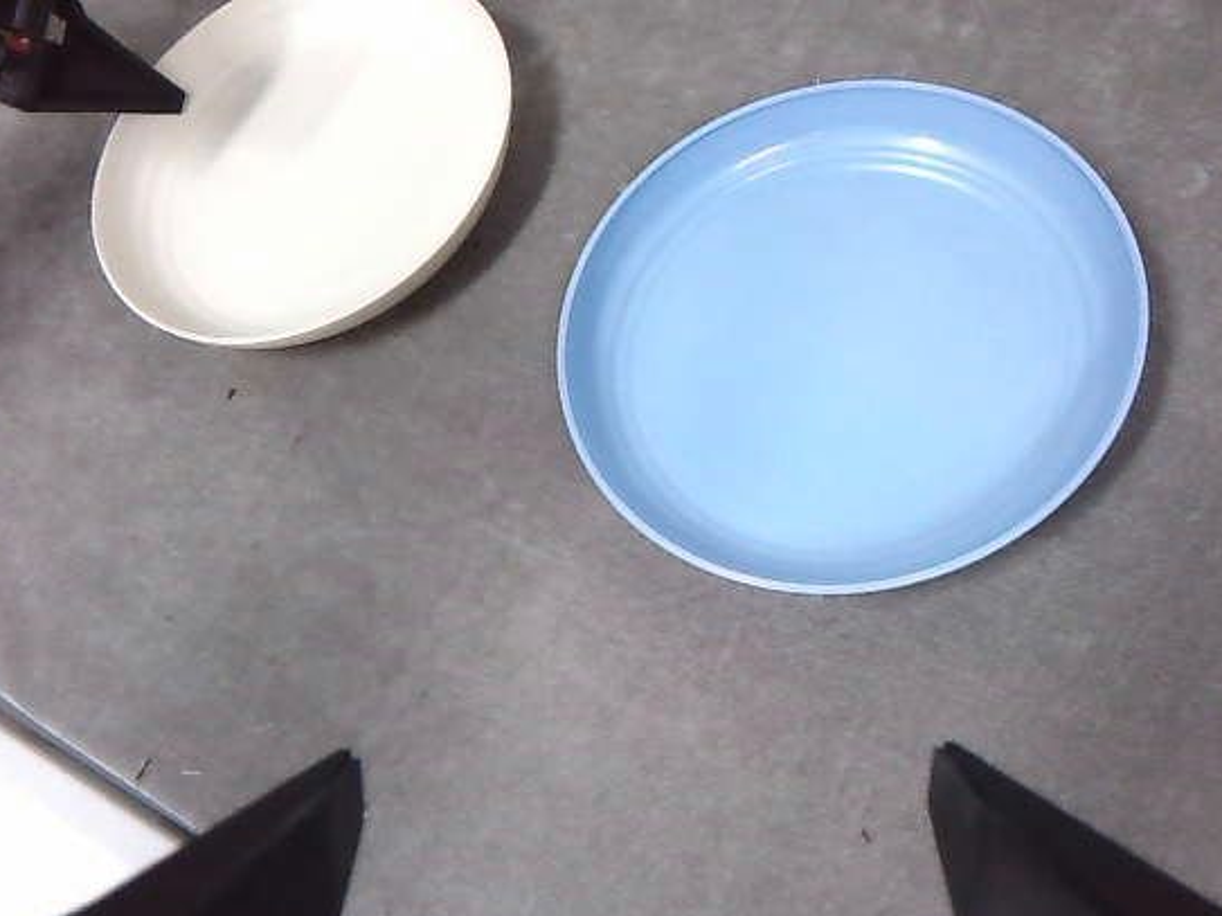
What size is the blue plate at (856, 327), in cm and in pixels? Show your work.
Physical size ~ 19.9 cm
Edge pixels: (561, 336), (1146, 336)
Size in the image = 1146 - 561 = 585 px
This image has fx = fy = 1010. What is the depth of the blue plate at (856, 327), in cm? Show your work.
Depth = focal length * physical size / size in the image = 1010 * 19.9 / 585 = 34.4 cm
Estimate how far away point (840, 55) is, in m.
0.419
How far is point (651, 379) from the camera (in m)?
0.383
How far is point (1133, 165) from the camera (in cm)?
37.2
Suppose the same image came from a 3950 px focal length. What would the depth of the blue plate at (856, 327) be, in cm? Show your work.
Depth = focal length * physical size / size in the image = 3950 * 19.9 / 585 = 134.4 cm
